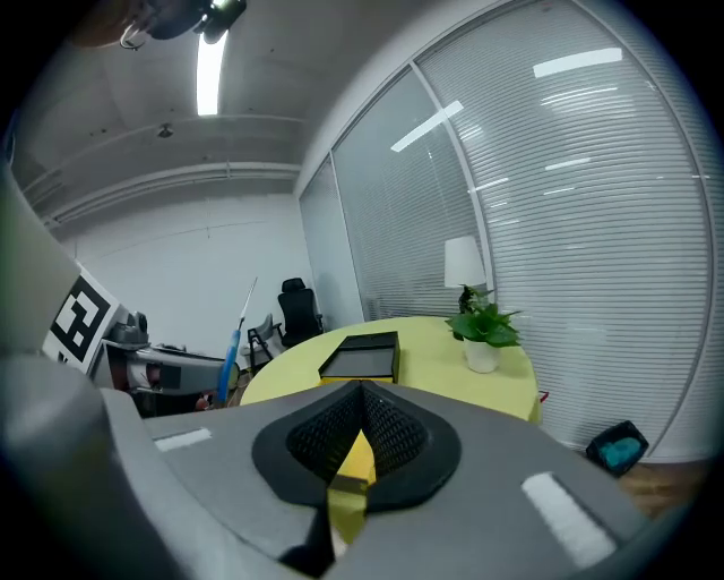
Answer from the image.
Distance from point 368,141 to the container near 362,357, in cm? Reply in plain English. Looks like 146.6 cm.
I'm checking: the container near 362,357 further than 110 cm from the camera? no
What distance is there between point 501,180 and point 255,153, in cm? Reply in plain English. Just about 306.5 cm.
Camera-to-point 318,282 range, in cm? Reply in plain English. It's 227.1 cm away.
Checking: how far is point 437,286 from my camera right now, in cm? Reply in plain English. Estimated at 93.9 cm.
